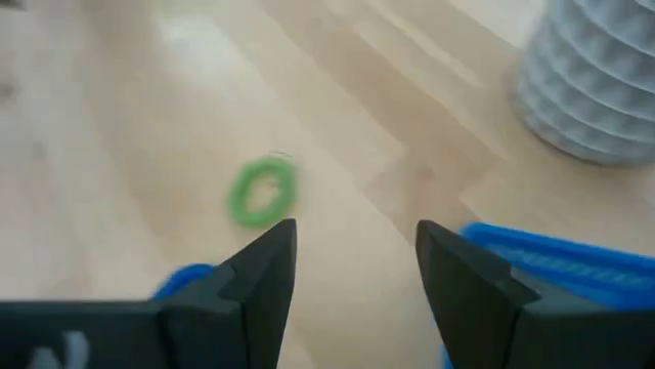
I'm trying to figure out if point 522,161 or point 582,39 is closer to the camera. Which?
point 582,39
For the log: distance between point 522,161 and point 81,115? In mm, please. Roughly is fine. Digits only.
367
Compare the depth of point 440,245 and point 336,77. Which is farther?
point 336,77
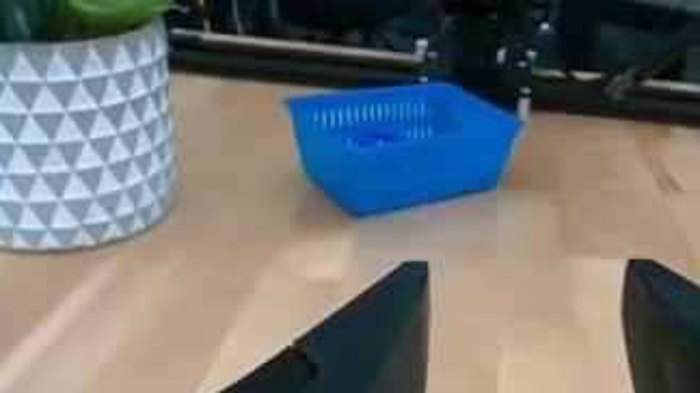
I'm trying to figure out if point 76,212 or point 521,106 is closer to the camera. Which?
point 76,212
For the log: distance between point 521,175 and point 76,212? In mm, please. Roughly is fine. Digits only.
335
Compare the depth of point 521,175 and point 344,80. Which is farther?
point 344,80
